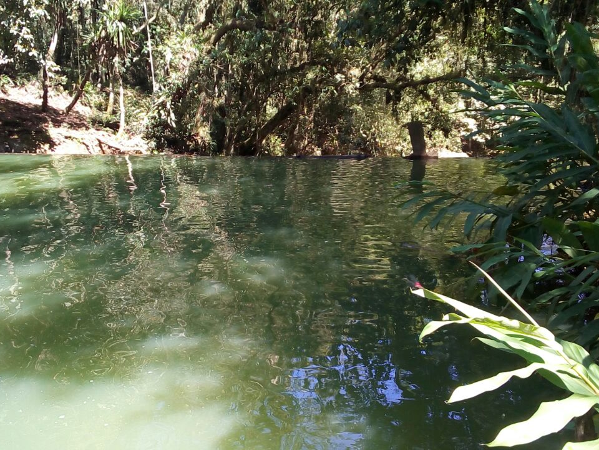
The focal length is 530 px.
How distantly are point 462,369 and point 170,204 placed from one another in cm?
589

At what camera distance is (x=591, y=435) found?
2.19 metres

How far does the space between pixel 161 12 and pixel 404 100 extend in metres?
11.8

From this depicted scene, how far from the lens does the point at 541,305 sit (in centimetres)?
375

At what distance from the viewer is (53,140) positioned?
19625 mm

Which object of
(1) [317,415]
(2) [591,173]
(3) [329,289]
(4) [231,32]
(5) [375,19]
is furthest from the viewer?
(4) [231,32]

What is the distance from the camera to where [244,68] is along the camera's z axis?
18.7 m

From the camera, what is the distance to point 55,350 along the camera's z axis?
11.0ft

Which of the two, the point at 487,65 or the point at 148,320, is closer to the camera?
the point at 148,320

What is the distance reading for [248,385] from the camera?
3005 mm

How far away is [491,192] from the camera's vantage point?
424 centimetres

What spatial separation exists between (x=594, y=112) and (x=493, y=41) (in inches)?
354

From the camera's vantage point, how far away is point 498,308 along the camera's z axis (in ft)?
13.2

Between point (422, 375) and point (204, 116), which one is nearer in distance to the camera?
point (422, 375)

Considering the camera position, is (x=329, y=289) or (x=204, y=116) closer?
(x=329, y=289)

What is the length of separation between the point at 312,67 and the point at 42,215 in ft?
43.1

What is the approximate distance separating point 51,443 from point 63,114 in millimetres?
23280

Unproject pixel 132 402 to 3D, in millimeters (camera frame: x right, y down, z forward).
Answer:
(-902, 955, 2816)

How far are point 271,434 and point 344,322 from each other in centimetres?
137

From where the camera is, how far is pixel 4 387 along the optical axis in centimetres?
291

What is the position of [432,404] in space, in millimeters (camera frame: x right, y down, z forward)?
(696, 945, 2822)

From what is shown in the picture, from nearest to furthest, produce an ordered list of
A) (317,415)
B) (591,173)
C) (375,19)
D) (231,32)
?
(317,415)
(591,173)
(375,19)
(231,32)

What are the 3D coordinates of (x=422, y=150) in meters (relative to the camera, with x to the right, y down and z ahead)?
(3.91, -2.37, 17.03)
